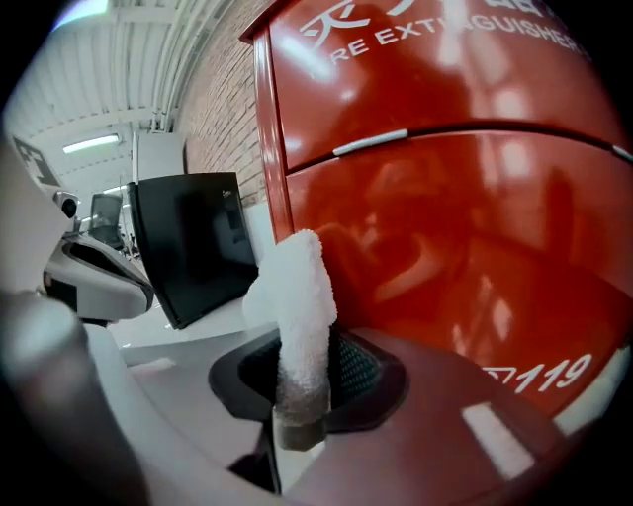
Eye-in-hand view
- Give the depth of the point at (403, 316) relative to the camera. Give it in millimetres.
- 76 millimetres or so.
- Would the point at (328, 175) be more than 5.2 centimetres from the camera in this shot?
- Yes
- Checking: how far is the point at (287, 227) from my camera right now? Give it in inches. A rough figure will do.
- It's about 4 inches away.
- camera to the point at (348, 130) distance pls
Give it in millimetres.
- About 65 millimetres from the camera.
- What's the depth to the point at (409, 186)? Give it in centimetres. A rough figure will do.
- 6 centimetres, roughly.
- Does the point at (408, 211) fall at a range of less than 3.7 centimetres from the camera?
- No
